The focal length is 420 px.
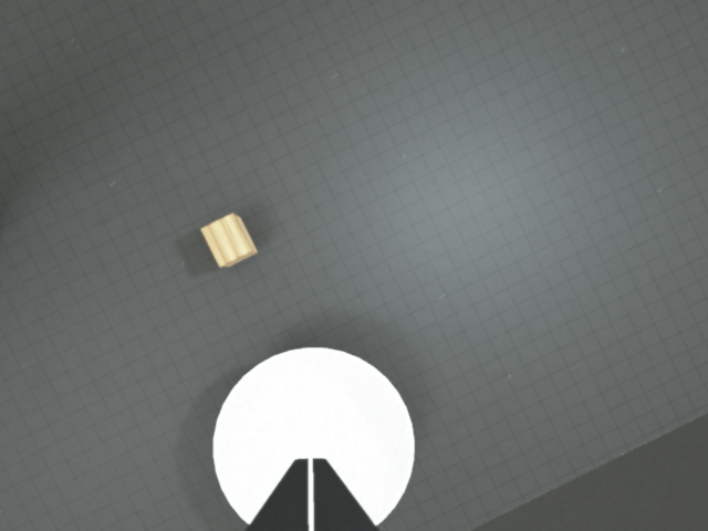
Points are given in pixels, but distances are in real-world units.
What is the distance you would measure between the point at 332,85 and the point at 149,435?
35.9cm

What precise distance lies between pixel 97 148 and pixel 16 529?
0.354m

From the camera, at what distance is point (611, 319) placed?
413 millimetres

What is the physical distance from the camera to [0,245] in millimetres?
352

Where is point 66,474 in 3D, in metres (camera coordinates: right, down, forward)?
(-0.262, 0.190, 0.360)

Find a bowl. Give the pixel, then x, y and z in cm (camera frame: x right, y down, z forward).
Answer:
[314, 424], at (-3.7, 14.4, 38.0)

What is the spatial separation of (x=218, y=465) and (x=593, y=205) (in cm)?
39.8

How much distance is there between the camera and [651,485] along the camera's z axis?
53.36 inches

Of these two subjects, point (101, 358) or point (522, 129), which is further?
point (522, 129)

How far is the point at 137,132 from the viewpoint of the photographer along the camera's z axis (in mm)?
365

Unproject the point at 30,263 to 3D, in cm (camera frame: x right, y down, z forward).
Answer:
(-29.3, -0.1, 35.5)

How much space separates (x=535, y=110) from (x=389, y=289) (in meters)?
0.212

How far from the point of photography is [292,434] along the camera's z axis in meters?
0.378

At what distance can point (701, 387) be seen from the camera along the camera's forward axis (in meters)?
0.423

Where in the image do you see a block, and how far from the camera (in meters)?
(229, 240), 0.333 meters

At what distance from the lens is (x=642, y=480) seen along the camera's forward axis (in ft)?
4.437

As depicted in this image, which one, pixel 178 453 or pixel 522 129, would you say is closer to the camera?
pixel 178 453

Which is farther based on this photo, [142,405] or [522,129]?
[522,129]

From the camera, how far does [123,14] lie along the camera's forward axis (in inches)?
14.26
